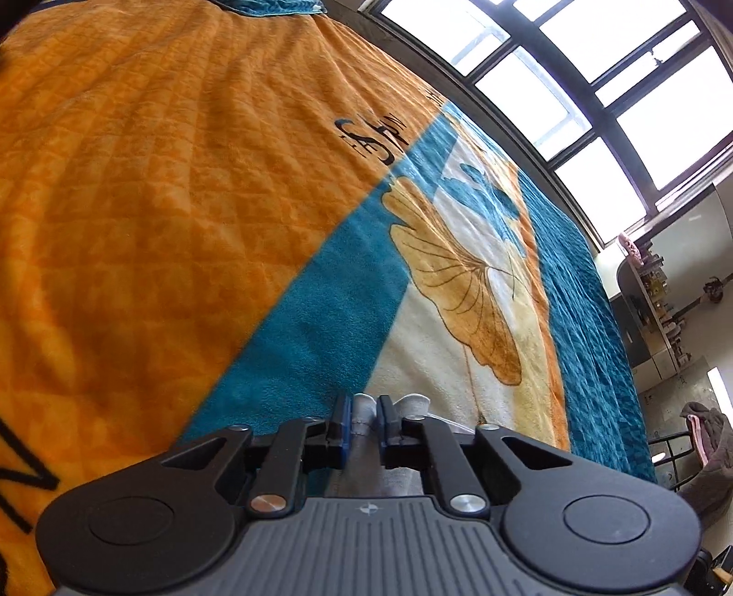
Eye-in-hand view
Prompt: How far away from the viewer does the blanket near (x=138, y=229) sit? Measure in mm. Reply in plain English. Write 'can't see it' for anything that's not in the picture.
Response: The distance between the lens and the blanket near (x=138, y=229) is 138 mm.

